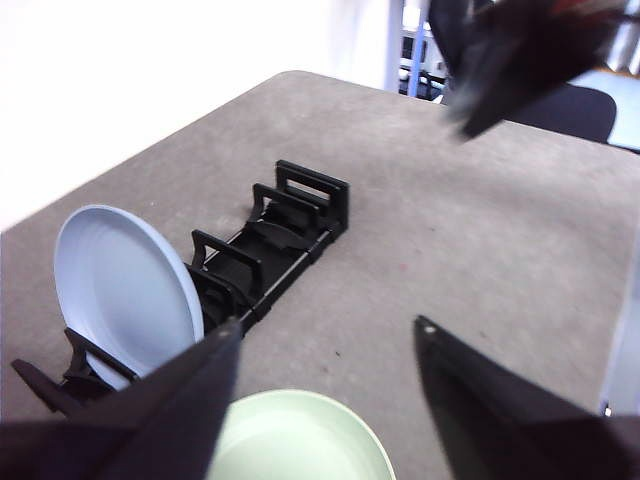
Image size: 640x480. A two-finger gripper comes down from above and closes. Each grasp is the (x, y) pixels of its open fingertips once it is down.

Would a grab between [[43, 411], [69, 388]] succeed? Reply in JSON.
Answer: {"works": true}

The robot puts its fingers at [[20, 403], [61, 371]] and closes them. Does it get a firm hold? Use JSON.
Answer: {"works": true}

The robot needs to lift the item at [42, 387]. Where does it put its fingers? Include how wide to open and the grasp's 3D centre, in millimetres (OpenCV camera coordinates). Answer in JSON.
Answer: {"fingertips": [[38, 415], [72, 384]], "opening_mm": 36, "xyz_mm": [-253, 148, 424]}

